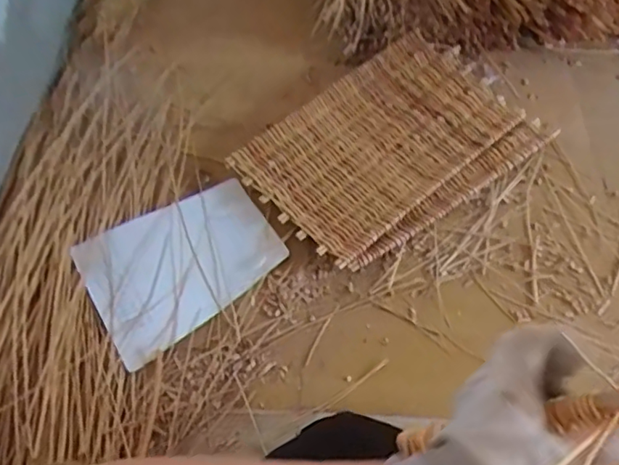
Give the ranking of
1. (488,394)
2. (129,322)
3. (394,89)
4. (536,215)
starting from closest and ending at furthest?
(488,394) < (129,322) < (536,215) < (394,89)

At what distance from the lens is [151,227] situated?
1089mm

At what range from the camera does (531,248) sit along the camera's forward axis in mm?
1056

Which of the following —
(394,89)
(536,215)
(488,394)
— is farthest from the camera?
(394,89)

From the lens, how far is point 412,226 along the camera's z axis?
1065mm

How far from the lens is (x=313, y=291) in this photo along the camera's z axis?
103.2 cm

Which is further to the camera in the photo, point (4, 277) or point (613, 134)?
point (613, 134)

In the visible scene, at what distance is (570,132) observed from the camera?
120.8 centimetres

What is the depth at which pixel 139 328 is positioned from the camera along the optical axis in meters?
0.959

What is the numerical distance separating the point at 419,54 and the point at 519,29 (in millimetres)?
249

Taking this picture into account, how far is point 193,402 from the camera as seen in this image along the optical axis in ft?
3.016

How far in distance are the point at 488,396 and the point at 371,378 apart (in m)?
0.560

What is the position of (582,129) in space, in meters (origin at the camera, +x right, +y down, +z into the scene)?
(0.586, -0.221, 1.214)

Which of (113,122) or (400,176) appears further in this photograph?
(113,122)

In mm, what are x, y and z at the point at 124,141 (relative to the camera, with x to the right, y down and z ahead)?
(-396, -195, 1210)

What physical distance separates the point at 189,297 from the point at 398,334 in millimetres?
372

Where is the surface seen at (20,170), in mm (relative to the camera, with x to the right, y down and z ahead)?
(-543, -117, 1062)

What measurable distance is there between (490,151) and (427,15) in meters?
0.327

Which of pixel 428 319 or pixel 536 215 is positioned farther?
pixel 536 215

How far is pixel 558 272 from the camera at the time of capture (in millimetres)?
1038

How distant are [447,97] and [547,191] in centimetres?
28.4

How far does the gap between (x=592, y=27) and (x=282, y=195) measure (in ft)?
2.623

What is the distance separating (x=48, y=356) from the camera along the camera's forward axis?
88.4 centimetres
